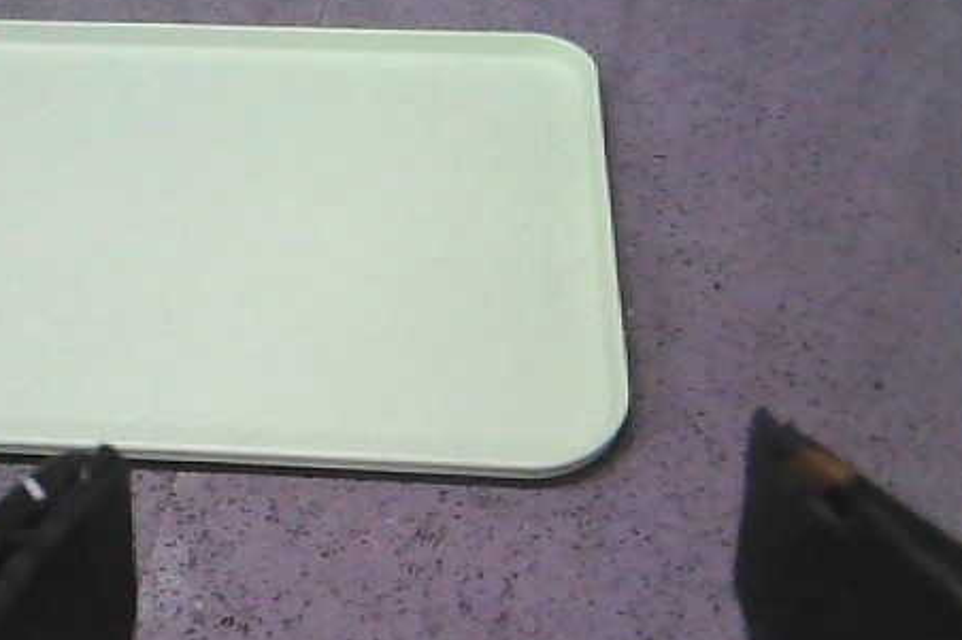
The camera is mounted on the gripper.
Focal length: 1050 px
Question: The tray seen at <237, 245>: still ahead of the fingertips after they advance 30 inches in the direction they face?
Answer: no

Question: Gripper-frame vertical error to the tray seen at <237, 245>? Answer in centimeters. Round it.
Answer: 8 centimeters down

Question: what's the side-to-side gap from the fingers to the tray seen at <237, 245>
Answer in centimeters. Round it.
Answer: 7 centimeters left

